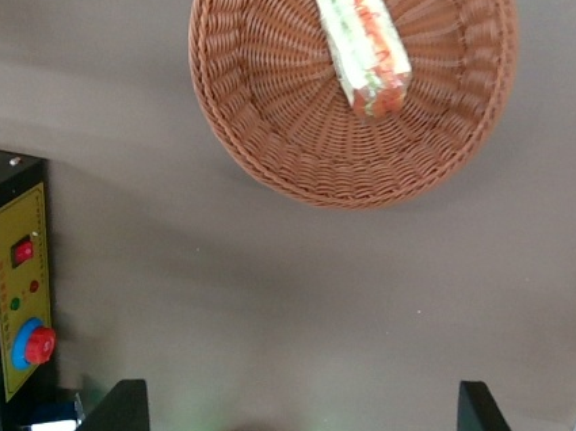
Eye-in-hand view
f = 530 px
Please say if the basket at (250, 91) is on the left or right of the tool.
left
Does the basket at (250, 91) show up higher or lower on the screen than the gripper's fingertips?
higher
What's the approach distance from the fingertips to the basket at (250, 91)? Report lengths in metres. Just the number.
0.392
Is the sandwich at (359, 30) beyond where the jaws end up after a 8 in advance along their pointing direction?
yes
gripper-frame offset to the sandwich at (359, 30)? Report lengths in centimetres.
right: 2.4, up: 15.9, forward: 28.7
